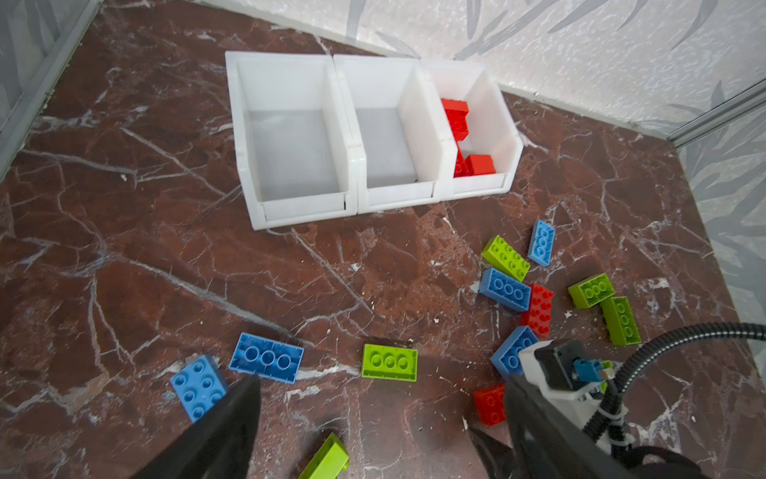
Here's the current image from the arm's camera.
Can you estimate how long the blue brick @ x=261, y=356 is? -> 6.6cm
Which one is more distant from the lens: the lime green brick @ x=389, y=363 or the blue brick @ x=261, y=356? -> The lime green brick
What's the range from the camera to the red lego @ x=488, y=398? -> 31.5cm
